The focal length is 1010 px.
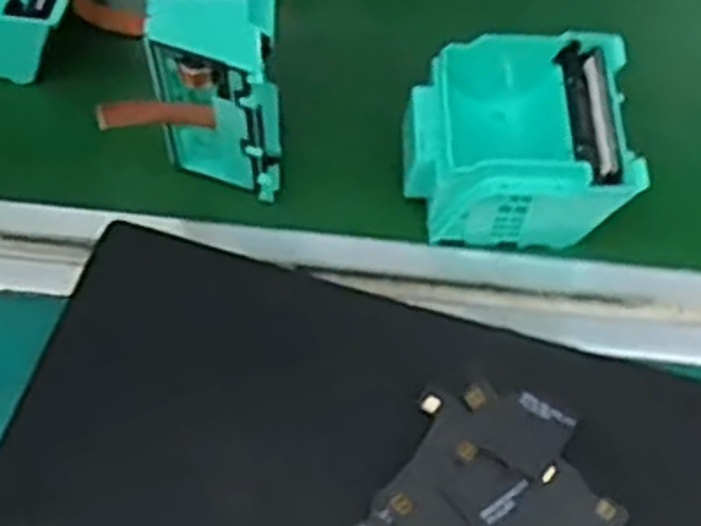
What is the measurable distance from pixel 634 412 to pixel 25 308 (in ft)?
0.688

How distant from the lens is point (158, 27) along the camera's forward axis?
33.4 centimetres

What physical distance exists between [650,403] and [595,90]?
12.2 centimetres

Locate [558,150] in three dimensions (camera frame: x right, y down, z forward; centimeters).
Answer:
(7.7, -4.2, 37.3)

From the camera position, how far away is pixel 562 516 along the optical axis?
30.7cm

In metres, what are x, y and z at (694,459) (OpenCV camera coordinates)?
(0.110, 0.063, 0.319)

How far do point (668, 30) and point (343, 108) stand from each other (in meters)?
0.154

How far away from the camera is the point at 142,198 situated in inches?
14.98

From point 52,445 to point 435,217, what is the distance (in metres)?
0.155

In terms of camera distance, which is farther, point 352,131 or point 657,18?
point 657,18

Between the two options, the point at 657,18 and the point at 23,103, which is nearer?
the point at 23,103

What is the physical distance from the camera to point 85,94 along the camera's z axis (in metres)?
0.410

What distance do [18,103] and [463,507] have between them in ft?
0.785

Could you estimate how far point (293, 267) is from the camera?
360 millimetres

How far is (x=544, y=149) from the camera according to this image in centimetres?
37.5

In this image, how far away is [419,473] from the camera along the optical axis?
0.310 metres

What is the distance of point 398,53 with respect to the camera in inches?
16.97

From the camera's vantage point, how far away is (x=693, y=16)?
45.1 cm

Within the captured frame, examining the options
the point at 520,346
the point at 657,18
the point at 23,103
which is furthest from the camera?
the point at 657,18

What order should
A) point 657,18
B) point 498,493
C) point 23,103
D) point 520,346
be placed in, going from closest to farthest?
point 498,493, point 520,346, point 23,103, point 657,18

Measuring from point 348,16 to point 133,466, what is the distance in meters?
0.222

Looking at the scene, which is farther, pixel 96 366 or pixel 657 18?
pixel 657 18

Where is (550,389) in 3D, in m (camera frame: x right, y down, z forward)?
(0.066, 0.042, 0.330)
